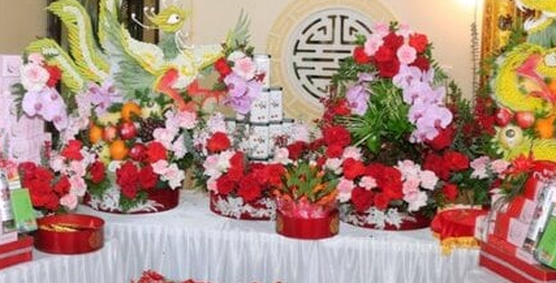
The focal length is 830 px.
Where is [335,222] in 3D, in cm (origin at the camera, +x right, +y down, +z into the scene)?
(20, 28, 287)

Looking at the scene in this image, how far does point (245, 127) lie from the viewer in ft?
10.2

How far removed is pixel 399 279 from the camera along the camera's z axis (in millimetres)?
2849

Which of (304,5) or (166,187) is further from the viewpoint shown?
(304,5)

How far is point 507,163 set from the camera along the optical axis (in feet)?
9.17

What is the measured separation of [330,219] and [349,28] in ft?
9.49

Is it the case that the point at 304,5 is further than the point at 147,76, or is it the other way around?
the point at 304,5

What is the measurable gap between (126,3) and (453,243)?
406 cm

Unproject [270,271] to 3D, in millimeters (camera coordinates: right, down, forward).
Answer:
(-28, 461, 2917)

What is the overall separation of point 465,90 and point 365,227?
9.01 feet

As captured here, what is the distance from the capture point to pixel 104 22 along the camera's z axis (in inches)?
123

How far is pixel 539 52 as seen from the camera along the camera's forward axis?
2.80 meters

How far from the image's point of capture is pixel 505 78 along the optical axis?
9.28 ft

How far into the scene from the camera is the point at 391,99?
288cm

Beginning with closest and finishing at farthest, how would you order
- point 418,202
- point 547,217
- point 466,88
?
point 547,217 → point 418,202 → point 466,88

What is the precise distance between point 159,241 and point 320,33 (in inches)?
114

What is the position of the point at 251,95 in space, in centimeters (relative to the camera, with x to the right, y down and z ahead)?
(-10, -17, 306)

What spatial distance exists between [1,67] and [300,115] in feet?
9.66

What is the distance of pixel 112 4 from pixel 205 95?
511 millimetres

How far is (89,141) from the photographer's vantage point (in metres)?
3.02

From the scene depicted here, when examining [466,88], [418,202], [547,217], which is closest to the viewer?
[547,217]

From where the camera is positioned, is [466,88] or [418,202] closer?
[418,202]

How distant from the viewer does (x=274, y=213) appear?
10.1ft
